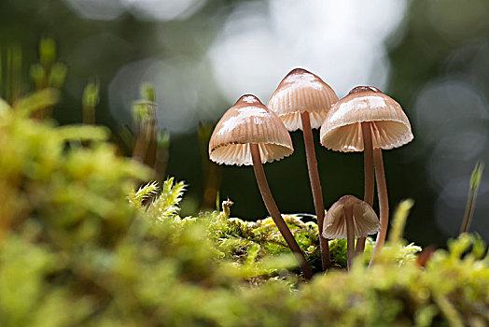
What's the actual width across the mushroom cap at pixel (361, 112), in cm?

2.1 cm

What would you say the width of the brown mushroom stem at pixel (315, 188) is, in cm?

0.2 cm

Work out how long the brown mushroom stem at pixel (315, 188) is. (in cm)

4.3 cm

